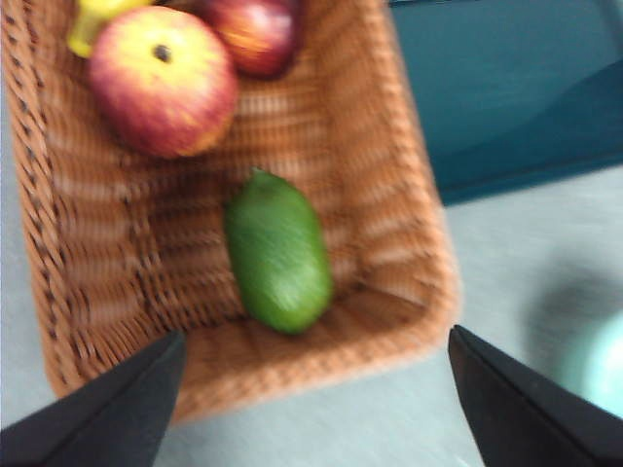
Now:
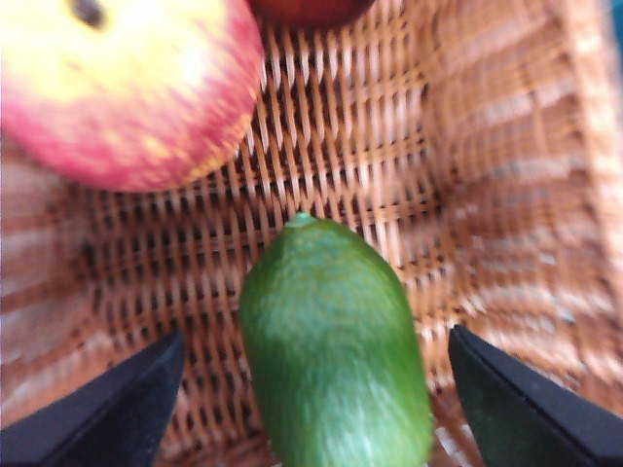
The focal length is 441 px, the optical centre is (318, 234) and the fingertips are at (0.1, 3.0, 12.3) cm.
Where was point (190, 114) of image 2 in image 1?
[206, 105]
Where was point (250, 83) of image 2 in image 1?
[234, 96]
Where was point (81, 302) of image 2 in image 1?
[122, 231]
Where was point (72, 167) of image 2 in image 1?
[146, 129]
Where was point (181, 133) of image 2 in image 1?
[201, 114]
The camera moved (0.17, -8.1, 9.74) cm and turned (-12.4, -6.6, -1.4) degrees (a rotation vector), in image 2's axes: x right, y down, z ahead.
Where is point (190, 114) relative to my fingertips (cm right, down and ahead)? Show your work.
In image 1: (206, 105)
Lens distortion: small
Without the rotation = (206, 105) rotated by (12.4, 6.6, 1.4) degrees = (256, -5)
Parallax in y = -5 - 114 = -119 px
Pixels from centre = -5 - 234 = -239 px
Depth = (focal length · move down - pixels from centre · move ahead) / parallax = (441 · (-8.1) - (-239) · 9.74) / (-119) = (-3572.1 - (-2327.86)) / (-119) = -1244.24 / (-119) = 10.5 cm
Right of the camera = (x - centre x) · depth / focal length = (190 - 318) · 10.5 / 441 = -3.0 cm
Down from the camera = (y - centre y) · depth / focal length = (114 - 234) · 10.5 / 441 = -2.9 cm
From the fingertips = (right, down, depth) - fingertips = (-3.0, -2.9, 10.5) - (0.1, 3.0, 12.3) = (-3.1, -5.9, -1.8) cm
Between the fingers? no
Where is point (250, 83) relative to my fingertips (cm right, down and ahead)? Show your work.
In image 1: (234, 96)
Lens distortion: small
Without the rotation = (234, 96) rotated by (12.4, 6.6, 1.4) degrees = (285, -17)
Parallax in y = -17 - 83 = -100 px
Pixels from centre = -17 - 234 = -251 px
Depth = (focal length · move down - pixels from centre · move ahead) / parallax = (441 · (-8.1) - (-251) · 9.74) / (-100) = (-3572.1 - (-2444.74)) / (-100) = -1127.36 / (-100) = 11.3 cm
Right of the camera = (x - centre x) · depth / focal length = (250 - 318) · 11.3 / 441 = -1.7 cm
Down from the camera = (y - centre y) · depth / focal length = (83 - 234) · 11.3 / 441 = -3.9 cm
From the fingertips = (right, down, depth) - fingertips = (-1.7, -3.9, 11.3) - (0.1, 3.0, 12.3) = (-1.8, -6.9, -1.0) cm
Between the fingers? no
